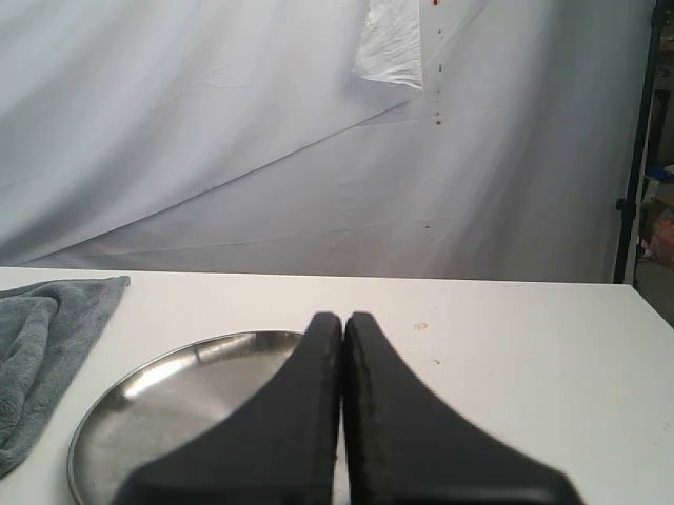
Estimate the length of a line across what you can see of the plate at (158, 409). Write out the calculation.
Real span ≈ 22.1 cm
Edges: (67, 477), (263, 331)
Span in pixels = √((263 − 67)² + (477 − 331)²) = 244 px
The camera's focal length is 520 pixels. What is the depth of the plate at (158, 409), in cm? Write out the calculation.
Distance from the camera = focal length × real span ÷ span in pixels = 520 × 22.1 ÷ 244 = 47.1 cm
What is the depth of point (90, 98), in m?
1.152
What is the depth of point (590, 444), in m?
0.420
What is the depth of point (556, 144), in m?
1.210
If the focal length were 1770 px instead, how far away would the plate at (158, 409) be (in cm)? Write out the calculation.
Distance from the camera = focal length × real span ÷ span in pixels = 1770 × 22.1 ÷ 244 = 160.3 cm
